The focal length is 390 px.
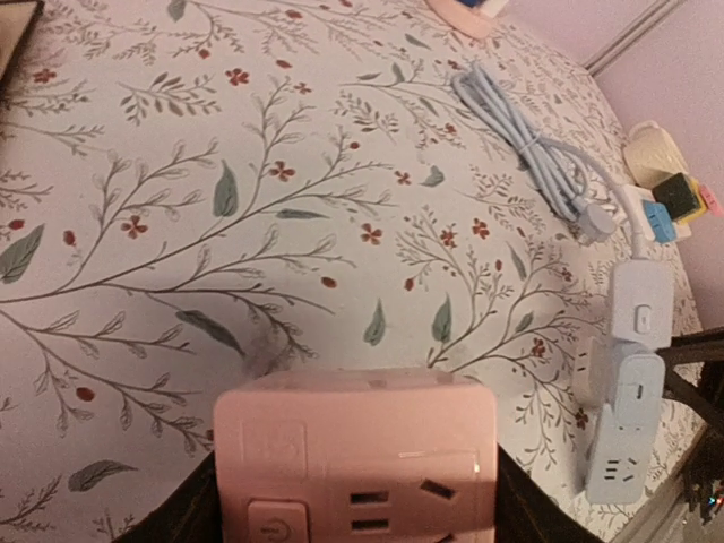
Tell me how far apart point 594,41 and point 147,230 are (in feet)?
2.904

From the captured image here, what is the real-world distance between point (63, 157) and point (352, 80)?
0.205 m

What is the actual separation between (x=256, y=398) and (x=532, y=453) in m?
0.217

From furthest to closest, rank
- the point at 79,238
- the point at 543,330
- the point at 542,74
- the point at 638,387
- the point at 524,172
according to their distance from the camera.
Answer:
the point at 542,74, the point at 524,172, the point at 543,330, the point at 638,387, the point at 79,238

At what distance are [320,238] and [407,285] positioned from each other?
0.187 ft

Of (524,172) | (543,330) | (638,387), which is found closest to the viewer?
(638,387)

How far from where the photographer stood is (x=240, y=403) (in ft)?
0.237

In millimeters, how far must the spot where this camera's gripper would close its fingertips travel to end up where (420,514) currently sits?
29

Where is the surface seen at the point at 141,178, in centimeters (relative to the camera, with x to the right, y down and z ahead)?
(-11.0, -4.5, 17.1)

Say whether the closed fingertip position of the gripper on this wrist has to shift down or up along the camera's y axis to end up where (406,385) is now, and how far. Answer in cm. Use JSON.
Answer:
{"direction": "up", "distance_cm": 2.5}

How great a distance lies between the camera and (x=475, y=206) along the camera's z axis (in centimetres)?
27.5

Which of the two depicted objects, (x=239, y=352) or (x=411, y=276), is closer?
(x=239, y=352)

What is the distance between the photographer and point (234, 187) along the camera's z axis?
193 mm

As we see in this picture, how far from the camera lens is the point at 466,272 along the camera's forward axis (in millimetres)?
245

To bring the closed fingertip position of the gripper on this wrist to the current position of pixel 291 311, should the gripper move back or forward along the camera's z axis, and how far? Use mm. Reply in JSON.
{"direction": "forward", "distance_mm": 89}

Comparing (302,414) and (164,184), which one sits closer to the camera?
(302,414)

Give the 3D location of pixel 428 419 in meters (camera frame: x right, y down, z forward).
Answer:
(0.014, 0.031, 0.073)

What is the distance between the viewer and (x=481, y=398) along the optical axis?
7.5 centimetres

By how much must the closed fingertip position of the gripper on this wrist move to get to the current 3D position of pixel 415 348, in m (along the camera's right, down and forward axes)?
(0.031, -0.007, 0.112)

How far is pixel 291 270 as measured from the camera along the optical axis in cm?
19.1

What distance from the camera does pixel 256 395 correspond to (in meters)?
0.073

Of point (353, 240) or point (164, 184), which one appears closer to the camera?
point (164, 184)

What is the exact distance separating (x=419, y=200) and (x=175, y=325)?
168 mm

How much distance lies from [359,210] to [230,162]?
7.9 centimetres

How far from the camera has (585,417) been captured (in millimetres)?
251

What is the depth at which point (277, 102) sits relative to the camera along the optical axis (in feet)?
0.749

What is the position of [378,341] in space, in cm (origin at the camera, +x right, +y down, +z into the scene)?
(1.0, 3.9, 19.8)
